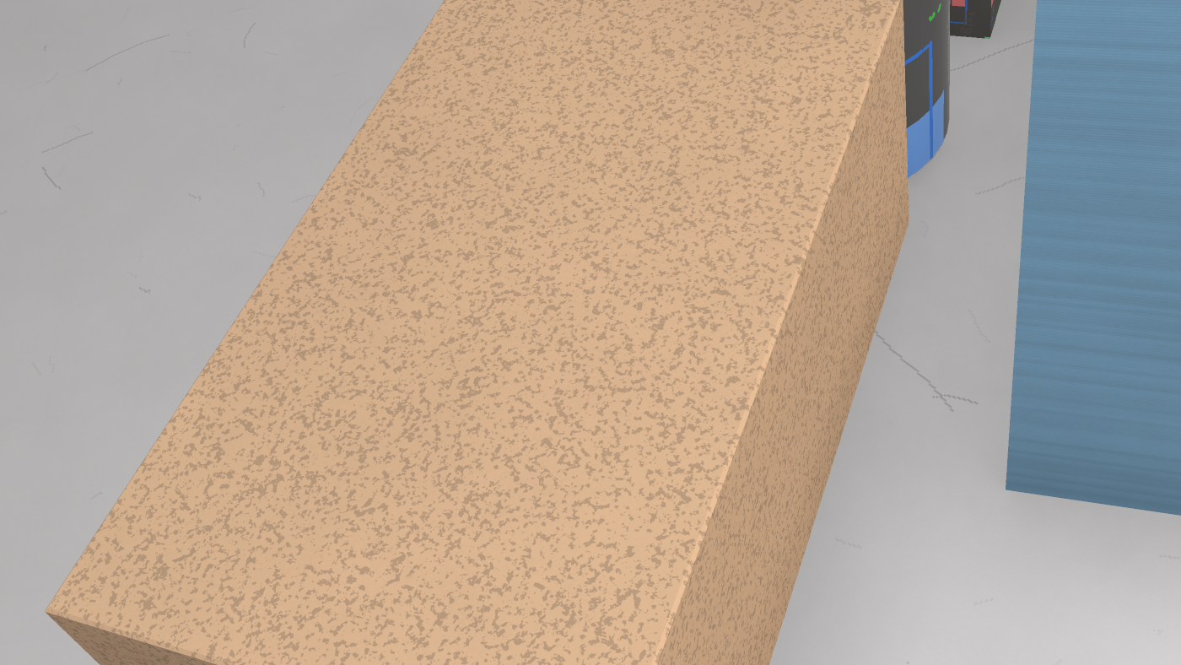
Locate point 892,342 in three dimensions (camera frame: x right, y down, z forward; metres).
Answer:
(0.088, 0.003, 0.400)

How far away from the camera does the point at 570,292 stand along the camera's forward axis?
31.5 centimetres

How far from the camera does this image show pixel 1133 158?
263 millimetres

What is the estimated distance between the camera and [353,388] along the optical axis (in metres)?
0.309

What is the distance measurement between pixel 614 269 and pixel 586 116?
0.055 m

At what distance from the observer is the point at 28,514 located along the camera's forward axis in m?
0.422

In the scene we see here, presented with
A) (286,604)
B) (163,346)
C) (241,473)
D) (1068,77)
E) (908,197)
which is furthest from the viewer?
(163,346)

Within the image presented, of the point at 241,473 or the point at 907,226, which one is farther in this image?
the point at 907,226

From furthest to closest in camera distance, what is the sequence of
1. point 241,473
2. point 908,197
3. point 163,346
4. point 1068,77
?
point 163,346 > point 908,197 > point 241,473 > point 1068,77

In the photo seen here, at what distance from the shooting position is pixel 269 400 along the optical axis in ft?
1.023

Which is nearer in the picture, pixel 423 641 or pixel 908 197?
pixel 423 641

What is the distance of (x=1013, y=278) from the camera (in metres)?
0.406

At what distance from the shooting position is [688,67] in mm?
357

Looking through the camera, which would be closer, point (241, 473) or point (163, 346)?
point (241, 473)

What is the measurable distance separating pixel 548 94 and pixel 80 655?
20.5 cm

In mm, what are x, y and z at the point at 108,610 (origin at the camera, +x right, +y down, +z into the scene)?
(-100, 58, 284)

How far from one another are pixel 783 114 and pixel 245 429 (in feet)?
0.491

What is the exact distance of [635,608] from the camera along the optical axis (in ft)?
0.853

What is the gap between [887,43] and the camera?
1.159 feet

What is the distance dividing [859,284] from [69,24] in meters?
0.393

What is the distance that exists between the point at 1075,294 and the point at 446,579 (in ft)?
0.484

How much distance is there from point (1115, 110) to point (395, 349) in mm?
161

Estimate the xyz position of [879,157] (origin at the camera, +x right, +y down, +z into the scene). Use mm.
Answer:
(78, -47, 367)
